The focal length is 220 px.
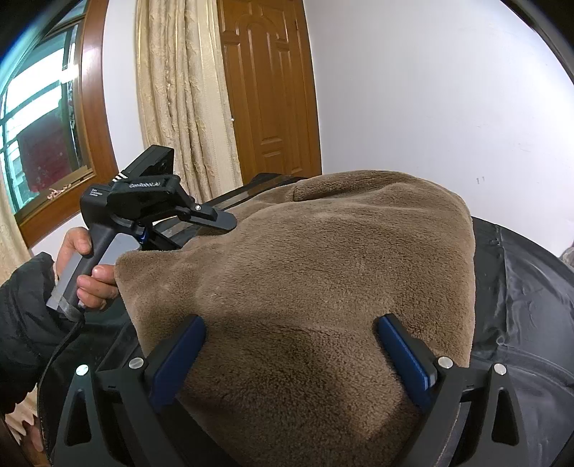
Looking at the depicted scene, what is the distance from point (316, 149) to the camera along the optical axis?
173.3cm

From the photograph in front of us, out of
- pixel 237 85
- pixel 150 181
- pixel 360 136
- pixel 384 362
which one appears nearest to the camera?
pixel 384 362

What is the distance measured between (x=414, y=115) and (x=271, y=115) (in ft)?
3.172

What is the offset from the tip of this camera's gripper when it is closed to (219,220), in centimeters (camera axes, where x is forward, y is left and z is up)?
(5.9, 6.3, 6.3)

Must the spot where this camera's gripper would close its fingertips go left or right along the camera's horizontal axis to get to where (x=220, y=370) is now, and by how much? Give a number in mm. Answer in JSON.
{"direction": "left", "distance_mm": 33}

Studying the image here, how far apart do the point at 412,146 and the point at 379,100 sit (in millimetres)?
399

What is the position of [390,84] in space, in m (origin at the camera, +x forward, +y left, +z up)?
(1.075, -0.681, 1.118)

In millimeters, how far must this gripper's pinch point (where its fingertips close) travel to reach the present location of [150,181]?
157

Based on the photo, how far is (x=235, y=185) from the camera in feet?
3.292

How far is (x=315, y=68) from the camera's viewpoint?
1.328 m

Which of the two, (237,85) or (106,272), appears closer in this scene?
(106,272)

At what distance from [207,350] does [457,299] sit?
5.32 inches

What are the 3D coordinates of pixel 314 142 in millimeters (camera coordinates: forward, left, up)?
(1683, -207, 897)

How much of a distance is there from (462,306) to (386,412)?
7.1 centimetres

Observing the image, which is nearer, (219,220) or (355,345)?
(355,345)

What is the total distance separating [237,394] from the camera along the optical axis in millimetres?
81

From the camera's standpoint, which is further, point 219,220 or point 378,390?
point 219,220

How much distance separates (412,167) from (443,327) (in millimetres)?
1579

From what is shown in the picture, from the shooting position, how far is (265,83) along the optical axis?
45.18 inches

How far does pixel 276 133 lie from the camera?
4.570ft

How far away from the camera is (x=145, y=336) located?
0.341ft

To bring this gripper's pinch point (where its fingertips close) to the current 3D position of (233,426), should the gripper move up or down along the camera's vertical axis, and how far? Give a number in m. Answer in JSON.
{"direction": "down", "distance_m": 0.041}

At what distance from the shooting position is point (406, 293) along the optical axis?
10.6cm

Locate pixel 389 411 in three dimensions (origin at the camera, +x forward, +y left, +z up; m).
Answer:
(0.065, -0.040, -0.064)

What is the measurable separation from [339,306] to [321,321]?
1.3cm

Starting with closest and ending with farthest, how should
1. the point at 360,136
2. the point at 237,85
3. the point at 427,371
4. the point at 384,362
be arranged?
the point at 427,371
the point at 384,362
the point at 237,85
the point at 360,136

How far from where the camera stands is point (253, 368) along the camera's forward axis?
8.9 centimetres
